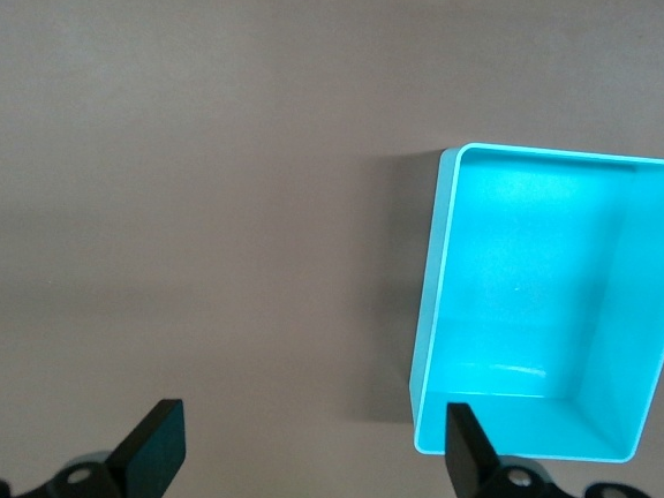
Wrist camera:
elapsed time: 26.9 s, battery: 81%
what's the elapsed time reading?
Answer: The elapsed time is 26.9 s.
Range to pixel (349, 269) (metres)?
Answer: 0.515
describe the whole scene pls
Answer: An empty bright blue rectangular container sits on a plain grey-brown surface, on the right side of the view and cut off by the right edge. Two black gripper fingers poke in from the bottom edge, one at the left and one overlapping the container's lower rim. The rest of the surface is bare apart from soft shadows.
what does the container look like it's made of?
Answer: Plastic, by the look of it.
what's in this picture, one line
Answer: A robot gripper's two black fingers over a plain surface with an empty blue open-top container on the right.
